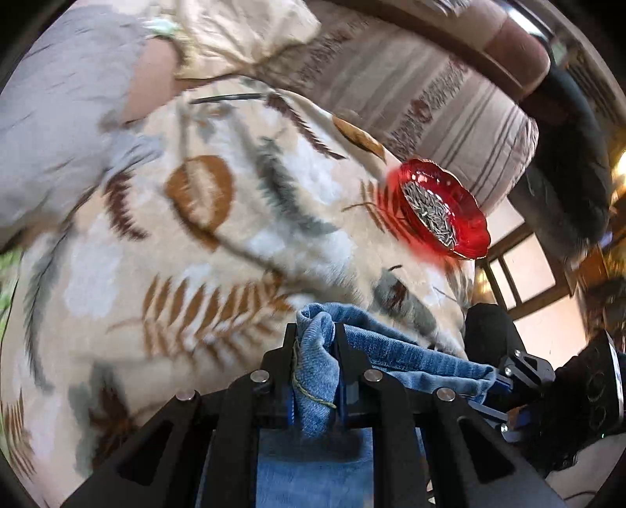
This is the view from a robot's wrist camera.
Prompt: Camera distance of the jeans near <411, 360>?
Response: 12.1 cm

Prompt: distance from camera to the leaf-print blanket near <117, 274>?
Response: 19.2 cm

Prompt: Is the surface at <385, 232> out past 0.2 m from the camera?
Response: yes

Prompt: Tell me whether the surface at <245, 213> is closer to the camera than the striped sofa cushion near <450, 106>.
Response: yes

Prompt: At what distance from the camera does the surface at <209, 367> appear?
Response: 18.7 cm

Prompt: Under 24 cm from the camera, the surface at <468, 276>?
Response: no

